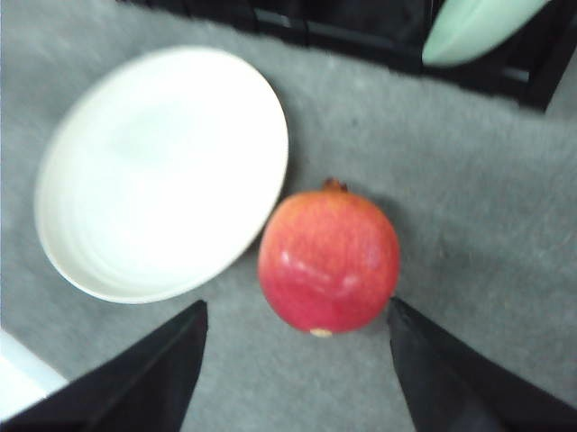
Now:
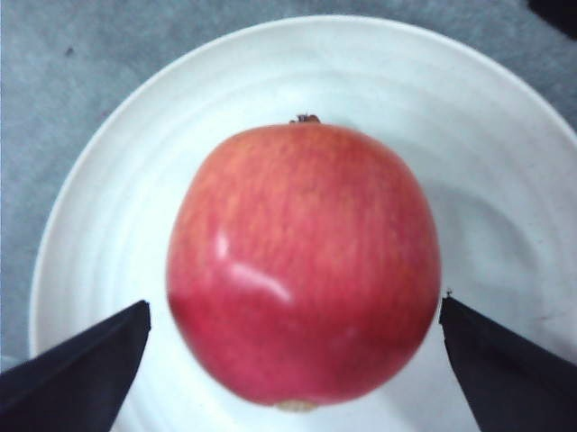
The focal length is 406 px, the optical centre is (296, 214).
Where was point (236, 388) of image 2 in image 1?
moved
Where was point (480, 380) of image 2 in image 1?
on the gripper
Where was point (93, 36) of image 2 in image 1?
[43, 108]
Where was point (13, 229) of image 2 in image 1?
[21, 212]
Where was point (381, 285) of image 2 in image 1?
moved
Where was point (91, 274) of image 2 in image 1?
[66, 204]
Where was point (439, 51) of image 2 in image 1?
[192, 51]
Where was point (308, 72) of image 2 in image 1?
[147, 81]
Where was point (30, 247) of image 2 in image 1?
[32, 216]
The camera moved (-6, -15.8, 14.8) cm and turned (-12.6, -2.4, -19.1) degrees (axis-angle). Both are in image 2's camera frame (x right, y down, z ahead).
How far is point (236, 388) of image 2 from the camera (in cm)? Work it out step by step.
Match in image 1: it moved, so can't triangulate
Depth ≈ 10.2 cm
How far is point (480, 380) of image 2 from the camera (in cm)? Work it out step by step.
Match in image 1: it moves with the camera, so can't triangulate
Depth ≈ 9.4 cm
